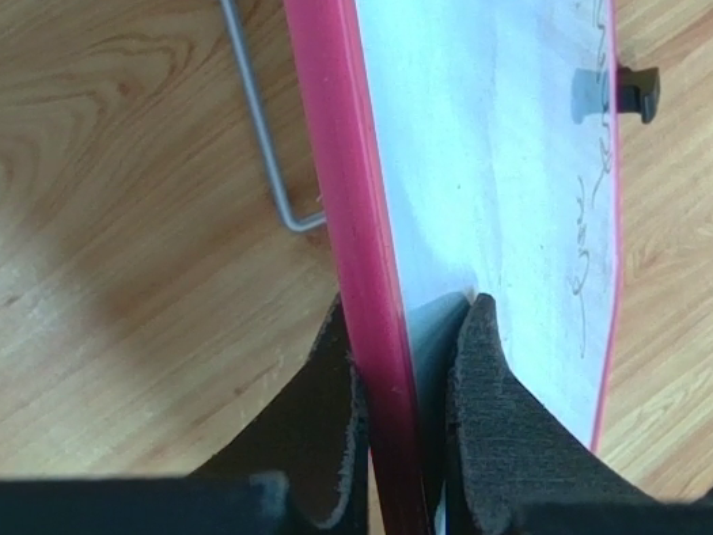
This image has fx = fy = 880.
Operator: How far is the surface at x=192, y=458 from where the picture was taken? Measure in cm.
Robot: The surface at x=192, y=458 sits about 36.3 centimeters away.
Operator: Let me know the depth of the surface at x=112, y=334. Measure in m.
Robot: The camera is 0.331 meters from the surface at x=112, y=334.
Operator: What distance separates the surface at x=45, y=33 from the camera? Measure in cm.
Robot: The surface at x=45, y=33 sits about 28.4 centimeters away.
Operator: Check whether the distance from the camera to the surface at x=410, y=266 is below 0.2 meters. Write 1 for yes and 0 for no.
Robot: 1
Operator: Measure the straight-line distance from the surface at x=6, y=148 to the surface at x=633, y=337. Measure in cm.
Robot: Approximately 30.9 centimeters.
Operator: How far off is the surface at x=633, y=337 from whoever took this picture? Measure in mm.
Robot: That's 448 millimeters.
